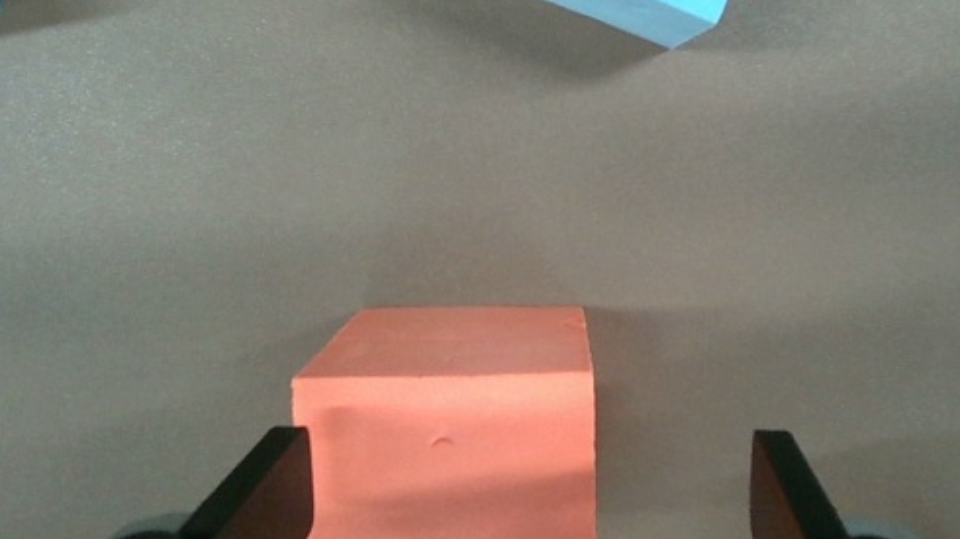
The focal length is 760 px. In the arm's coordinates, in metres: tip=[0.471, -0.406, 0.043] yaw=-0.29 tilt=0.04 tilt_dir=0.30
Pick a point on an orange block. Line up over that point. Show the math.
Orange block: pixel (453, 481)
Where the gripper would land: (530, 473)
Gap right in the picture ≈ -0.015 m
Gap up in the picture ≈ 0.002 m
Picture right, in the arm's axes = (cos(yaw), sin(yaw)) = (cos(-0.29), sin(-0.29)) = (0.958, -0.286)
Picture up, in the arm's axes = (-sin(yaw), cos(yaw)) = (0.286, 0.958)
Move = gap right × picture right + gap up × picture up = -0.015 × (0.958, -0.286) + 0.002 × (0.286, 0.958) = (-0.014, 0.006) m
Target = tip + move = (0.471, -0.406) + (-0.014, 0.006) = (0.457, -0.400) m
Distance to move = √((-0.014)² + 0.006²) = 0.015 m
Lined up already (within 0.02 m)? 0.015 < 0.02, so yes
